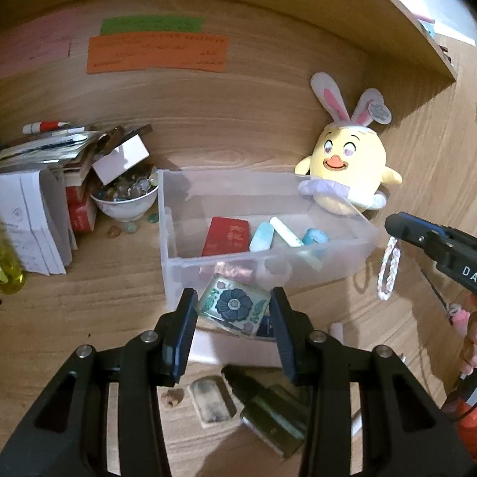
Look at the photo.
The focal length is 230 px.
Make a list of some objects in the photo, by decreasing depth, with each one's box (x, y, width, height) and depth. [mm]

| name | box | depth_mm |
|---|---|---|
| yellow plush toy | [295, 72, 107, 140] | 328 |
| clear plastic bin | [159, 170, 219, 140] | 309 |
| red booklet | [201, 217, 49, 39] | 293 |
| white bowl | [91, 186, 67, 36] | 266 |
| small white box | [92, 135, 57, 50] | 244 |
| white braided cord | [377, 237, 24, 64] | 176 |

